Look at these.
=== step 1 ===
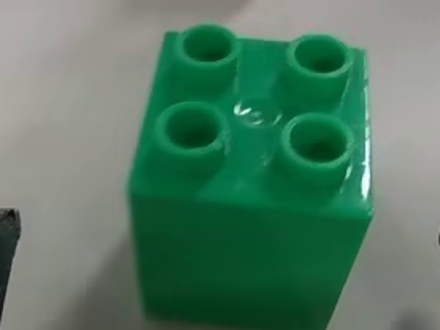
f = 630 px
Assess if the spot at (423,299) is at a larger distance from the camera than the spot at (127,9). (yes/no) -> no
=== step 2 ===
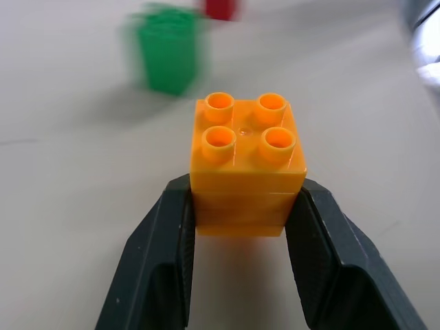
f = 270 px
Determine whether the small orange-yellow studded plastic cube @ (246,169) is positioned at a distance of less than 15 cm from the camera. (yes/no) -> yes
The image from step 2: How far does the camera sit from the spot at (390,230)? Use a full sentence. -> The distance between the camera and the spot at (390,230) comes out to 9.6 cm.
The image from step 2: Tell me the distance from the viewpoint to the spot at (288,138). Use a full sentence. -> The z-distance from the camera to the spot at (288,138) is 7.6 cm.
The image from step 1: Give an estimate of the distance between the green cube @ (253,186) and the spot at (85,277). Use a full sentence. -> A straight line from the green cube @ (253,186) to the spot at (85,277) would be 4.4 cm long.
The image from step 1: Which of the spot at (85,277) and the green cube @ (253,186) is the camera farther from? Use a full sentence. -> Between the green cube @ (253,186) and the spot at (85,277), the one that lies farther from the camera is the spot at (85,277).
